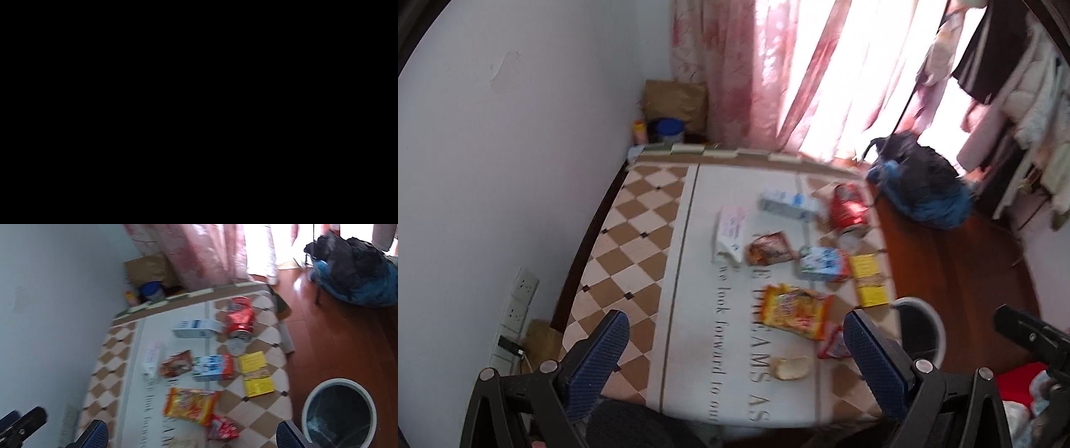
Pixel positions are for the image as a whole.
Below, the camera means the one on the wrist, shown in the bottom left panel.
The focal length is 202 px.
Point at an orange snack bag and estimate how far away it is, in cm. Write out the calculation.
Pixel: (191, 406)
Endpoints: (186, 420), (195, 389)
Apparent size = √((195 − 186)² + (420 − 389)²) = 32 px
True size ≈ 7.0 cm
Depth = focal length × true size ÷ apparent size = 202 × 7.0 ÷ 32 = 44.2 cm
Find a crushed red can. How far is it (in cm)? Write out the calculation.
Pixel: (239, 320)
Endpoints: (226, 314), (255, 320)
Apparent size = √((255 − 226)² + (320 − 314)²) = 30 px
True size ≈ 7.0 cm
Depth = focal length × true size ÷ apparent size = 202 × 7.0 ÷ 30 = 47.1 cm
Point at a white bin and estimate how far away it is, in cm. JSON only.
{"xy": [339, 419], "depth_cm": 58.0}
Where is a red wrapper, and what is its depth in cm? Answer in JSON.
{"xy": [223, 428], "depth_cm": 35.8}
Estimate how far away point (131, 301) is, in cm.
126.3
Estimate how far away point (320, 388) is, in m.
0.504
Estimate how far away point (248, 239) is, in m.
0.945
